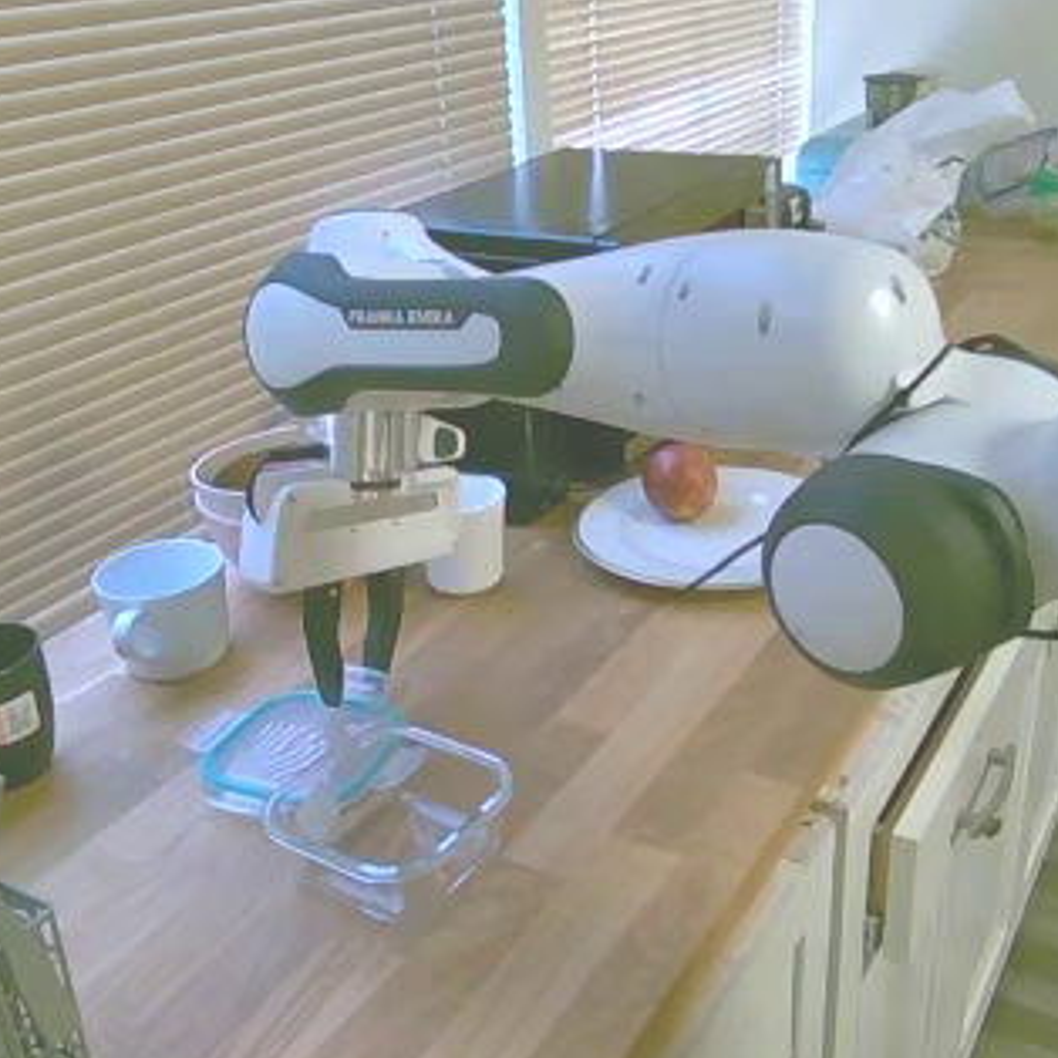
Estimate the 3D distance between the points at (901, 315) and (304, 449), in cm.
45.3
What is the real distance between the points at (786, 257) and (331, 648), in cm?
47.6
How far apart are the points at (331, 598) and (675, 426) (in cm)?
35.8
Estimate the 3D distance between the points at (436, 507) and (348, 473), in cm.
9.7
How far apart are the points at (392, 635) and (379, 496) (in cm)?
11.2
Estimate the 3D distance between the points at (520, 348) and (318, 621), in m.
0.347
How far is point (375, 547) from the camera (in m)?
0.962
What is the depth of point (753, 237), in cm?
64.3
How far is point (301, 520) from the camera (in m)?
0.903
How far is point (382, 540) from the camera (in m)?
0.967
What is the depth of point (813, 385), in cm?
60.6
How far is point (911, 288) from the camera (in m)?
0.595
